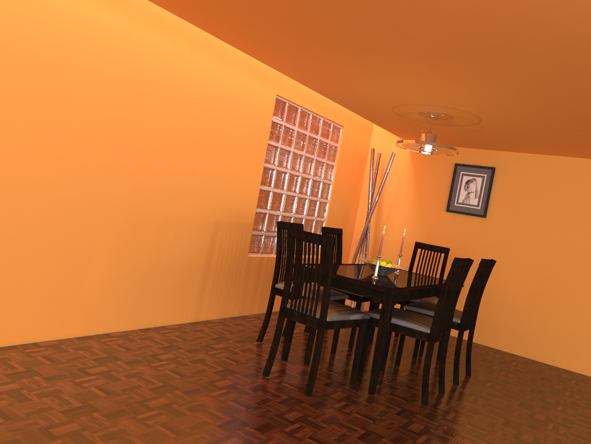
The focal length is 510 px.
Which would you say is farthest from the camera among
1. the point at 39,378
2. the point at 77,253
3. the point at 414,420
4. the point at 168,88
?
the point at 168,88

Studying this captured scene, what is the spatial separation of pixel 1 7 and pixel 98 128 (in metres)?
0.69

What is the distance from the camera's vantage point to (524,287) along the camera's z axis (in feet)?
14.3

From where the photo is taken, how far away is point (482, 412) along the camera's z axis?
9.08 ft

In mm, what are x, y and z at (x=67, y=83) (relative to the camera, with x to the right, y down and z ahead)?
(-1118, -679, 2514)

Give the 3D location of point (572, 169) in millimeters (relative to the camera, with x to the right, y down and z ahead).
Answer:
(2289, -431, 4224)

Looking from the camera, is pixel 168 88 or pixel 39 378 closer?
pixel 39 378

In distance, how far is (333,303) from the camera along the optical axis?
285 cm

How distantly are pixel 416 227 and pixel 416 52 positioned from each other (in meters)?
2.76

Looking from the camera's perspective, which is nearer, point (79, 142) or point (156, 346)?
point (79, 142)

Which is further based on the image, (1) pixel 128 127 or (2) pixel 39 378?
(1) pixel 128 127

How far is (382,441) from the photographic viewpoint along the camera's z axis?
7.13 ft

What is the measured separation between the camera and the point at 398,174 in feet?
16.6

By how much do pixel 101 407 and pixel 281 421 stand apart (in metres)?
0.74

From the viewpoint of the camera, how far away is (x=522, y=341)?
4345mm

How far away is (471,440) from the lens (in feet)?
7.76

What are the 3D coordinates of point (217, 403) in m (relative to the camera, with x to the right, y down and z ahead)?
(-0.34, 0.80, 2.27)

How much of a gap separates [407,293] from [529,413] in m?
1.01

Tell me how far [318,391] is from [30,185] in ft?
5.73

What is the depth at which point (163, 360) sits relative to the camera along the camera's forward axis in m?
2.68

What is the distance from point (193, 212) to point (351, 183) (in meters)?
2.13

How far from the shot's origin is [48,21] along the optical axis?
2388 mm

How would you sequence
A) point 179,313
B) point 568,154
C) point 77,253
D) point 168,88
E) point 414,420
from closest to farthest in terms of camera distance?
point 414,420
point 77,253
point 168,88
point 179,313
point 568,154
